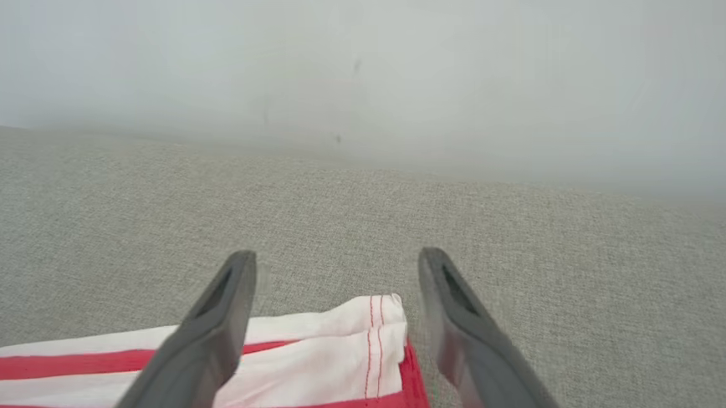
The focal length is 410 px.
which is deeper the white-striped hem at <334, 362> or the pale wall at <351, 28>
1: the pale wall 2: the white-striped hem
1: the pale wall
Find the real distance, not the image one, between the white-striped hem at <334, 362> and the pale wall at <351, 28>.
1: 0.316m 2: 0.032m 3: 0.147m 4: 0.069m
1: 0.316m
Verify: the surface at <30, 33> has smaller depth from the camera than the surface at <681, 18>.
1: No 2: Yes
1: No
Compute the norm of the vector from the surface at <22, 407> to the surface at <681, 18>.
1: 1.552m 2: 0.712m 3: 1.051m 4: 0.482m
4: 0.482m
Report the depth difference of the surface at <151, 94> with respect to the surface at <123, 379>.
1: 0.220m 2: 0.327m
2: 0.327m
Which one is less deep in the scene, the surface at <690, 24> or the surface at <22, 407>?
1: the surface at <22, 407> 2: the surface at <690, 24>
1: the surface at <22, 407>
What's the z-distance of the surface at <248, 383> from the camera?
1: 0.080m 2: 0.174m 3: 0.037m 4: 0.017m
2: 0.174m
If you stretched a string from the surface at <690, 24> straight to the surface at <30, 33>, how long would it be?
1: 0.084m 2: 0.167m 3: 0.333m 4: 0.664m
4: 0.664m
